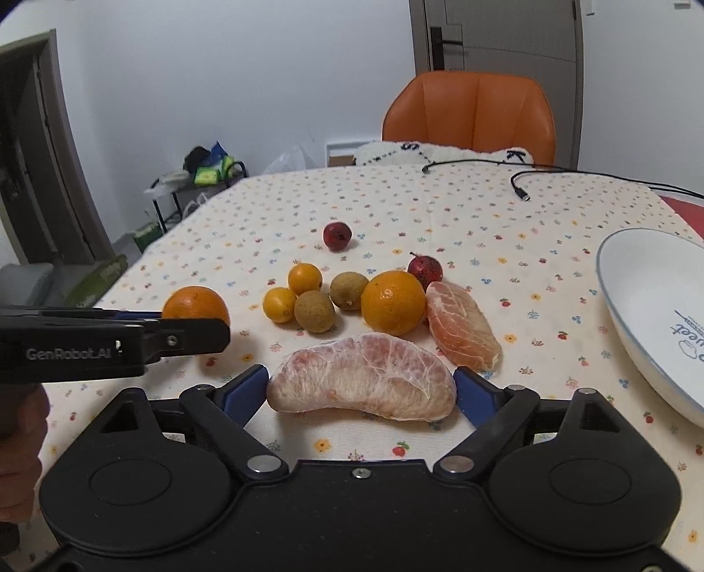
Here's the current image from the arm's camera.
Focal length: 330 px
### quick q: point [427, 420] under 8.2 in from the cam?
Yes

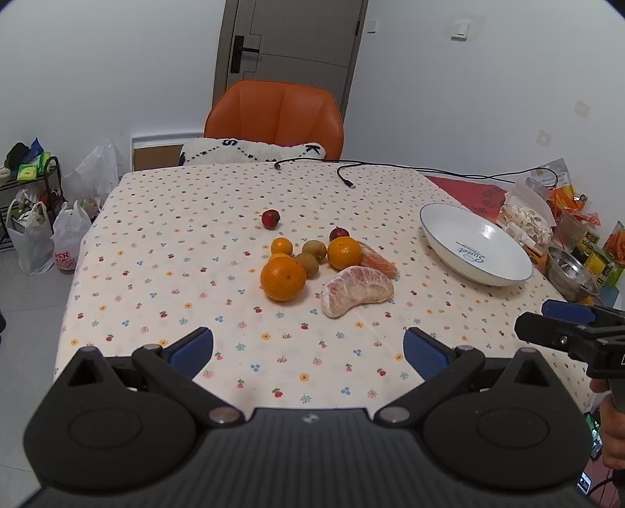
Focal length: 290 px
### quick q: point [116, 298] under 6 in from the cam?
No

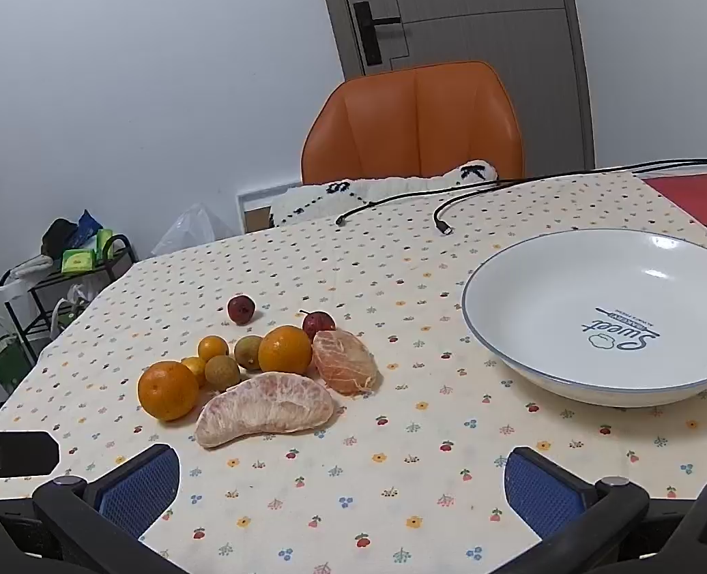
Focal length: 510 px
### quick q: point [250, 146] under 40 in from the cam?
No

